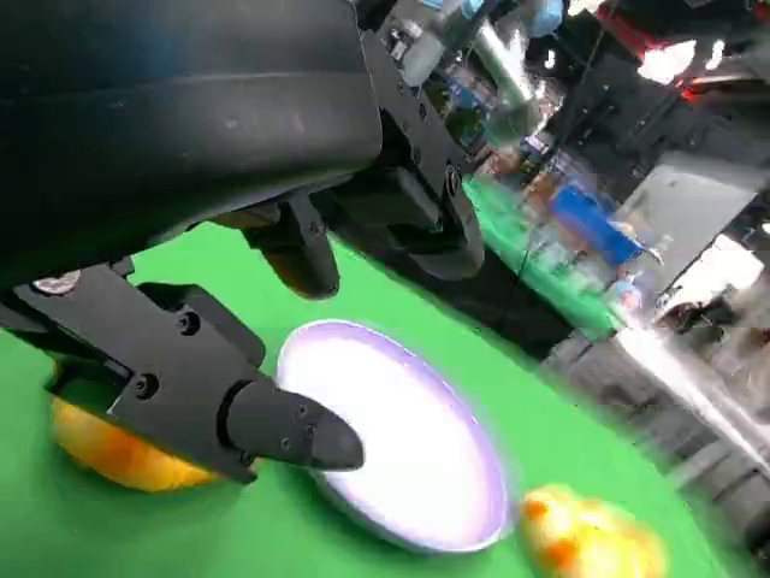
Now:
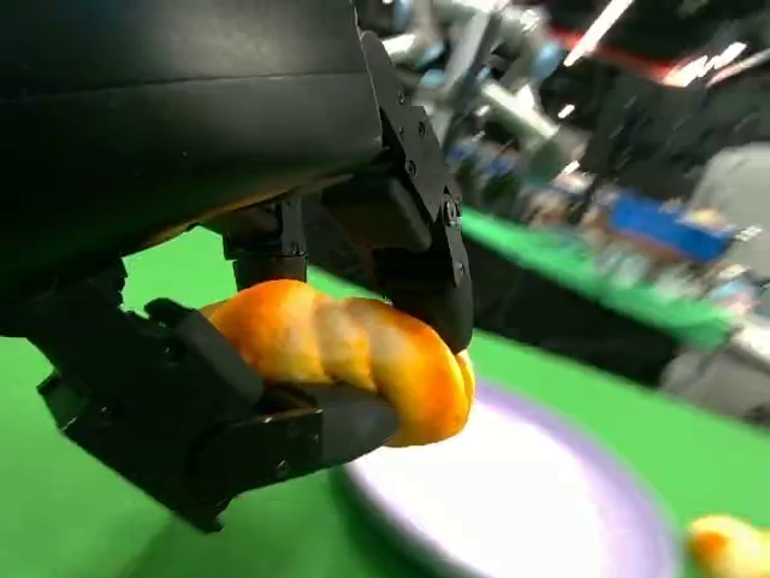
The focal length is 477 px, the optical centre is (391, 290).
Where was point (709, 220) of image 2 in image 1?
[633, 225]
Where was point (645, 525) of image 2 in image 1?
[496, 491]
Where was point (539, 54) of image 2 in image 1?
[542, 11]
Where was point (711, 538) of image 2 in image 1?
[538, 506]
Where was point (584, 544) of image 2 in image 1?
[449, 498]
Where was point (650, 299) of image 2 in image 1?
[561, 286]
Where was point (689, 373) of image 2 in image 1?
[570, 353]
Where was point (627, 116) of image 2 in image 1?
[602, 95]
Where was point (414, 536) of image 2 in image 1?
[333, 481]
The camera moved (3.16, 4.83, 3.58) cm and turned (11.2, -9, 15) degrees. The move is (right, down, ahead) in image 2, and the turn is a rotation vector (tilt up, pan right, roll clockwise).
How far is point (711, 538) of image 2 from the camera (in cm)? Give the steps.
Same point in image 1: (538, 506)
Lens distortion: small
With the camera's turn undone = (538, 506) rotated by (-11.2, 9, -15) degrees = (724, 585)
Parallax in y = 585 - 538 = 47 px
Pixels from centre = 585 - 290 = 295 px
Depth = (focal length · move down - pixels from centre · move ahead) / parallax = (477 · 4.83 - 295 · 3.58) / 47 = (2303.91 - 1056.1) / 47 = 1247.81 / 47 = 26.5 cm
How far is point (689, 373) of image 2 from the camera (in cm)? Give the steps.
Same point in image 1: (570, 353)
Lens distortion: small
With the camera's turn undone = (570, 353) rotated by (-11.2, 9, -15) degrees = (695, 394)
Parallax in y = 394 - 373 = 21 px
Pixels from centre = 394 - 290 = 104 px
Depth = (focal length · move down - pixels from centre · move ahead) / parallax = (477 · 4.83 - 104 · 3.58) / 21 = (2303.91 - 372.32) / 21 = 1931.59 / 21 = 92.0 cm
